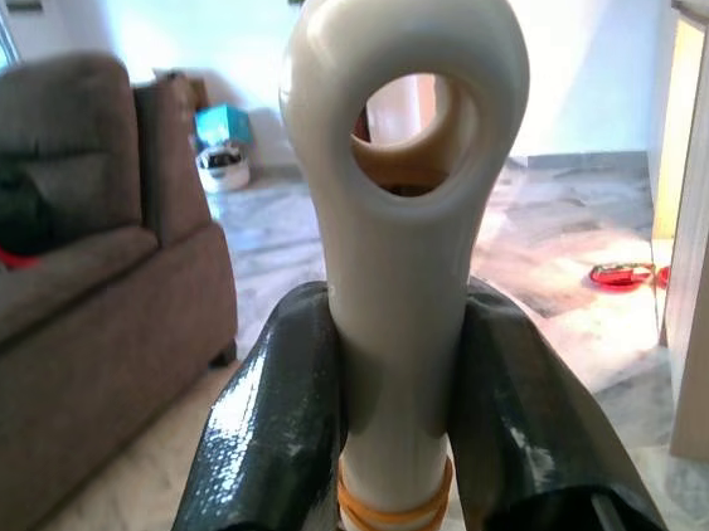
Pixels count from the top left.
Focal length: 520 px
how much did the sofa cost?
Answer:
i can't tell what the sofa cost from a photo.
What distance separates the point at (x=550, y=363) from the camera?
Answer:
It's roughly 7.2cm from the lens.
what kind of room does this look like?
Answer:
a living room
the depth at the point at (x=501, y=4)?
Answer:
It's 6.4cm away.
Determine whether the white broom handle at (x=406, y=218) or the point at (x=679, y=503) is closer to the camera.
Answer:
The white broom handle at (x=406, y=218), I think.
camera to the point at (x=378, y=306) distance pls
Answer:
I'd say 7.0cm.
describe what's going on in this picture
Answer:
two black gripper fingers are holding a white handle with a round hole near its top and an orange band lower down. behind it there's a brown sofa on the left, with a blue box and a white container beyond it. a pair of red shoes or slippers seems to be on the floor to the right, near a doorway with bright light on the floor.
